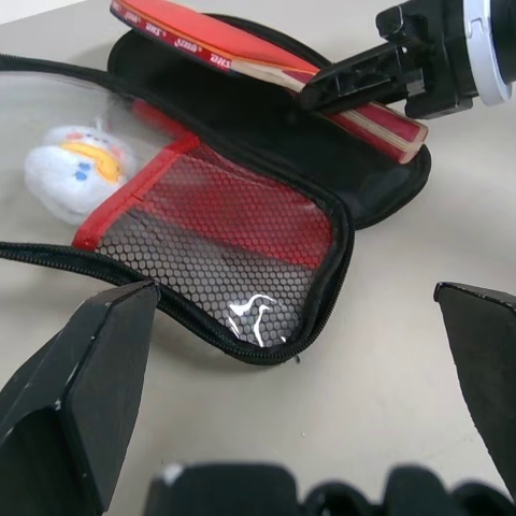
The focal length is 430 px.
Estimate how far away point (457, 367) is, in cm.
9.6
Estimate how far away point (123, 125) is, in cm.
28.1
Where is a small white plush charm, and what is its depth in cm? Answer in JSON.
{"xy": [82, 163], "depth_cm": 20.6}
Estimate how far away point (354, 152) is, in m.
0.278
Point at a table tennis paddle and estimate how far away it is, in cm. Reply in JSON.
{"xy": [219, 45], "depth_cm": 26.0}
